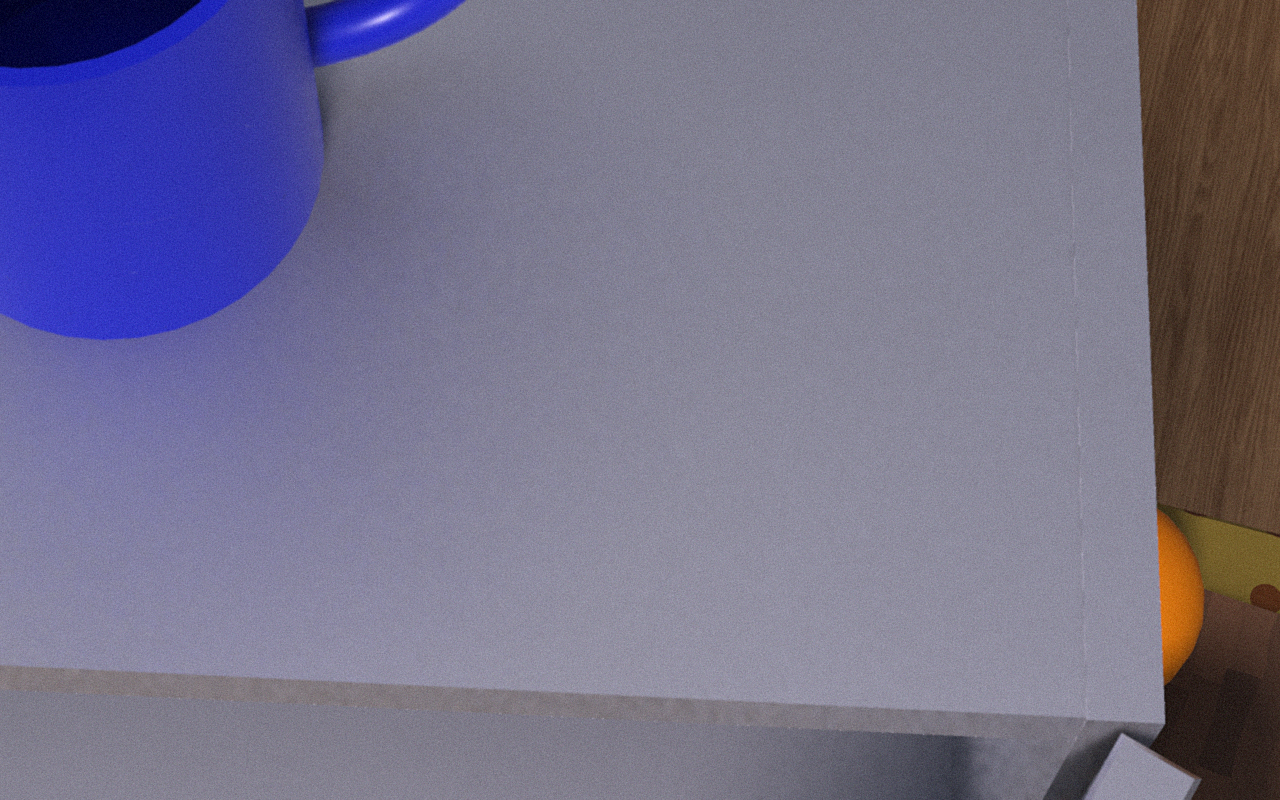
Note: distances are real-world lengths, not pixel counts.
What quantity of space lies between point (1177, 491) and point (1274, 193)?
0.836 ft

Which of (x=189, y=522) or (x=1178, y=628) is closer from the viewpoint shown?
(x=189, y=522)

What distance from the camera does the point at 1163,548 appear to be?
901mm

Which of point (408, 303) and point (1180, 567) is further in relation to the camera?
point (1180, 567)

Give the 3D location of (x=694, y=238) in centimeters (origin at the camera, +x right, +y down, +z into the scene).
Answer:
(0.9, -2.7, 46.4)

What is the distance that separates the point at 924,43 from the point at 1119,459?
83 mm

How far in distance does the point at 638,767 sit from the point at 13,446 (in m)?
0.190

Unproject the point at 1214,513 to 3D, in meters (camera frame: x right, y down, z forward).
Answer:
(0.400, 0.079, 1.926)

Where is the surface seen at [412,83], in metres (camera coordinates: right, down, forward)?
(-0.039, -0.054, 0.475)

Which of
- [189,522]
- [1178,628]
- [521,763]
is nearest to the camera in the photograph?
[189,522]

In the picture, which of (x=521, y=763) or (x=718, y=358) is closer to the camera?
(x=718, y=358)

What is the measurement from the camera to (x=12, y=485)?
442mm

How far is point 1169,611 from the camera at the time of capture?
2.935 ft

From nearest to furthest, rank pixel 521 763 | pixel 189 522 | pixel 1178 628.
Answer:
pixel 189 522 → pixel 521 763 → pixel 1178 628

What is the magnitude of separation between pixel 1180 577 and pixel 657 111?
472 mm

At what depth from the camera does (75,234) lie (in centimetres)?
42.0

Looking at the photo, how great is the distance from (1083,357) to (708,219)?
0.066 meters

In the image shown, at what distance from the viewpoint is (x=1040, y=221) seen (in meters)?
0.467

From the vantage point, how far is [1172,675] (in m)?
0.911

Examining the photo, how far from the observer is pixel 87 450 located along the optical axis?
1.459 feet

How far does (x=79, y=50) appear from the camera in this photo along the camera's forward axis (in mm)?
471

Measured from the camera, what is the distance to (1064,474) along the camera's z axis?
44.8 centimetres

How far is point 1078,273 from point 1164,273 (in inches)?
61.92
